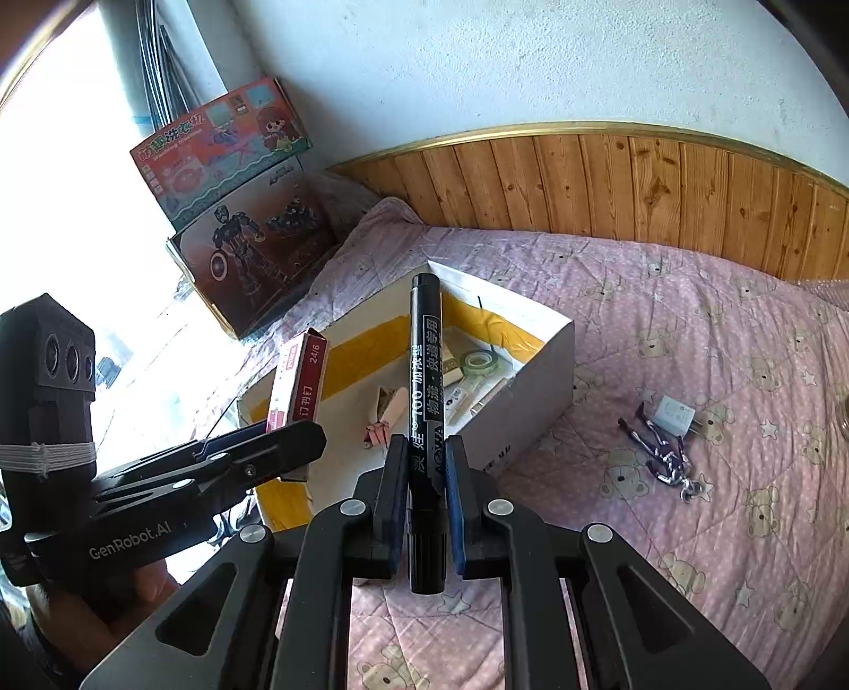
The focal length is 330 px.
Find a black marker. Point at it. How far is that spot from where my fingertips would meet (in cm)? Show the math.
Where the fingertips would meet: at (426, 449), depth: about 12.9 cm
Black marker: at (425, 547), depth: about 10.3 cm
Ahead = object depth - fingertip depth = 10.3 - 12.9 = -2.6 cm
Right of the fingertips: about -0.1 cm
Down from the fingertips: about 3.0 cm
Distance = sqrt(ahead^2 + right^2 + down^2) = sqrt((-2.6)^2 + (-0.1)^2 + 3.0^2) = 4.0 cm
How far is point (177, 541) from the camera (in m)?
0.064
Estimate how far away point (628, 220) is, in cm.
47.6
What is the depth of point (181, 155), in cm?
51.5
